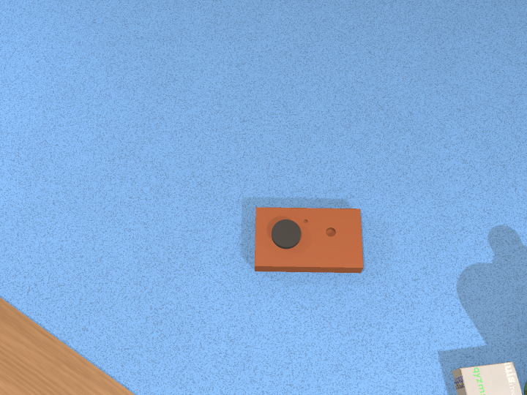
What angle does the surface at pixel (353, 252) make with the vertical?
90°.

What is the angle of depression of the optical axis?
67°.

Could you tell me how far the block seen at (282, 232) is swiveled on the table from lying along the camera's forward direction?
89°.

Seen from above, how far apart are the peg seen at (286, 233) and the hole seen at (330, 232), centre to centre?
0.050 m.

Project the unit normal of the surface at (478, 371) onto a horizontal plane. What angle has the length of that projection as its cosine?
90°.

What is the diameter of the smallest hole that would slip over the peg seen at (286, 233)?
0.032 m.

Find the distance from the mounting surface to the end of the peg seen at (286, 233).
0.007 m.

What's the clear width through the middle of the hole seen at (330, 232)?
0.011 m.

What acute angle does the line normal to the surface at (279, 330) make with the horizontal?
90°.

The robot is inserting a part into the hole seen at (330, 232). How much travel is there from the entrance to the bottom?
0.006 m.

